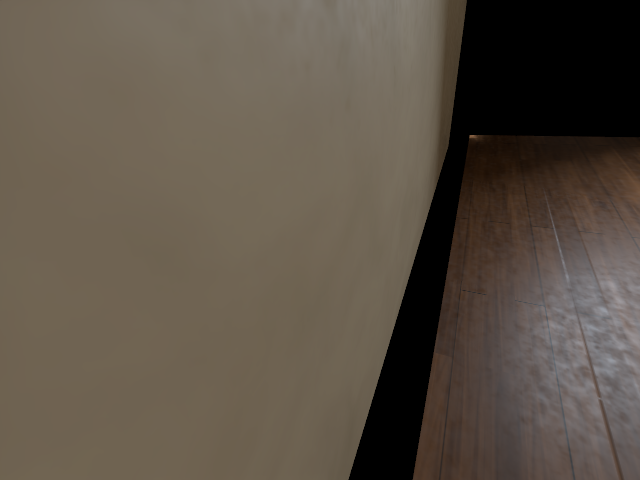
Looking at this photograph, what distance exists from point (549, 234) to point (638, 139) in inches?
83.94

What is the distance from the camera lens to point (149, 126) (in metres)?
0.211

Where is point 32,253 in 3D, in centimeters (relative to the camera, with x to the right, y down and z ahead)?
(-15.2, 0.7, 16.3)

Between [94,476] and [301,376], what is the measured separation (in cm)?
34.7

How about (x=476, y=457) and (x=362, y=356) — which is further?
(x=476, y=457)

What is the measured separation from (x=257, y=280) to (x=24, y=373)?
0.702ft

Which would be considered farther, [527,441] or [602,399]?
[602,399]

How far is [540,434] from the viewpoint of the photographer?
109.4cm

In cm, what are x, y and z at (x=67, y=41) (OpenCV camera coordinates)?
(-13.4, -10.5, 16.3)

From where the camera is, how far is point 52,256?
17.1 centimetres

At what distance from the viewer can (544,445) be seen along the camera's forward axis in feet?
3.497

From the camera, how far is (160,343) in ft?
0.811

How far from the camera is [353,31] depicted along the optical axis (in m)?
0.509

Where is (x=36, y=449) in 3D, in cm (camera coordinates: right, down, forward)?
(-16.5, 12.2, 17.8)

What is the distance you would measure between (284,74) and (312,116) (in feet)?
0.273

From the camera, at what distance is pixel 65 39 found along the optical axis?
16.2 cm

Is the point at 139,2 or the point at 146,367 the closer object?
the point at 139,2

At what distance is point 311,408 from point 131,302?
49.0 cm

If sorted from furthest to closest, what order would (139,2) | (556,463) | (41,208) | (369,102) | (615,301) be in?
(615,301) → (556,463) → (369,102) → (139,2) → (41,208)

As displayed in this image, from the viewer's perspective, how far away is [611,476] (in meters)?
0.979

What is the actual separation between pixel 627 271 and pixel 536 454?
48.80 inches

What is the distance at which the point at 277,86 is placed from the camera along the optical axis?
33.9cm

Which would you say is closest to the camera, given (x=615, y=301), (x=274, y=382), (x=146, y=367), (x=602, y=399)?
(x=146, y=367)
